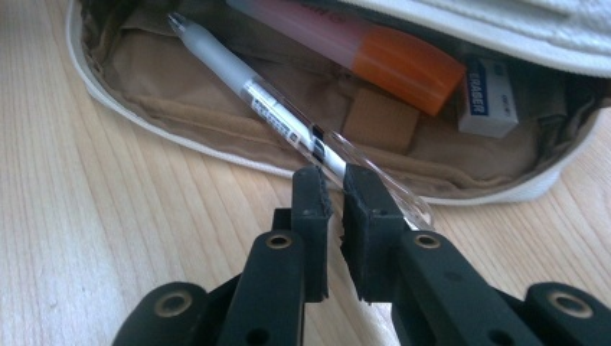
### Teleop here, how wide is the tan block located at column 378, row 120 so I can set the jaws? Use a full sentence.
For the tan block located at column 378, row 120, the width is 27 mm.

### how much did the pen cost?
can't tell from the photo

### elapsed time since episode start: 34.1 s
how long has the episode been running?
It's been running for 34.1 s.

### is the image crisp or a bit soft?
It's a bit soft and grainy, but the main objects are still recognizable.

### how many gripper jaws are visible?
two

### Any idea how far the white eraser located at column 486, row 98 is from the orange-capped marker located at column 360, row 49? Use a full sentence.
A straight line from the white eraser located at column 486, row 98 to the orange-capped marker located at column 360, row 49 would be 53 mm long.

